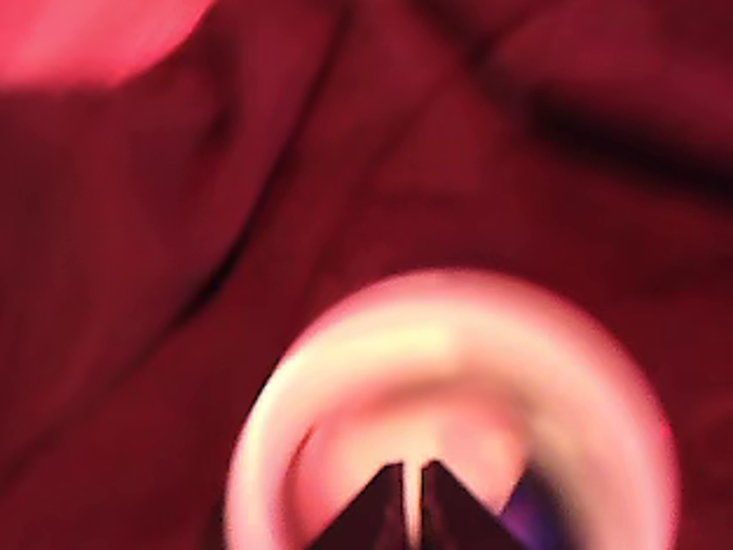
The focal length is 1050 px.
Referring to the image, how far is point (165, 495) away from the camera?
269mm

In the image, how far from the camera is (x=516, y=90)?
312 mm

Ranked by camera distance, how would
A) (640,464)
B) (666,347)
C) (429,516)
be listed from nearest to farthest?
(429,516)
(640,464)
(666,347)

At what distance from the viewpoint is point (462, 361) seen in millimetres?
232

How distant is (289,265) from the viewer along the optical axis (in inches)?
11.69

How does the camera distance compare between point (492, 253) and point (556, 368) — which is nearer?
point (556, 368)

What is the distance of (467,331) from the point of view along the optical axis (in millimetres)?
222

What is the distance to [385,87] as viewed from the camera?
12.20 inches

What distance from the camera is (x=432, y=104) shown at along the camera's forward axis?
1.008ft

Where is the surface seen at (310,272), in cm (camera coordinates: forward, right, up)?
(29.5, -1.6, 0.1)

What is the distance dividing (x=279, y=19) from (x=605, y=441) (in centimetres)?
16.3

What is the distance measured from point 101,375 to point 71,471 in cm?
2.5

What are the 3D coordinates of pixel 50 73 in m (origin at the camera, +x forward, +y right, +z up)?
(0.332, -0.099, 0.063)

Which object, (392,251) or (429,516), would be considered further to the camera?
(392,251)

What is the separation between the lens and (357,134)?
31.0cm

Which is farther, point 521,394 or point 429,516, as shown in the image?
point 521,394

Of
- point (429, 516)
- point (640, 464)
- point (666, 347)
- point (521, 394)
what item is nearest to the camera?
point (429, 516)

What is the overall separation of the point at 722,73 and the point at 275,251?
0.472ft

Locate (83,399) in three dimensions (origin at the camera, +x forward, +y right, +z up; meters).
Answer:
(0.269, -0.072, -0.032)

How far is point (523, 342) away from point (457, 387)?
24 millimetres

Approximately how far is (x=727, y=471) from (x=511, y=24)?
0.460ft

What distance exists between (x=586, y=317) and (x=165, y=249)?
117mm

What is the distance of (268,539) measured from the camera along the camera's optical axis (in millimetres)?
201
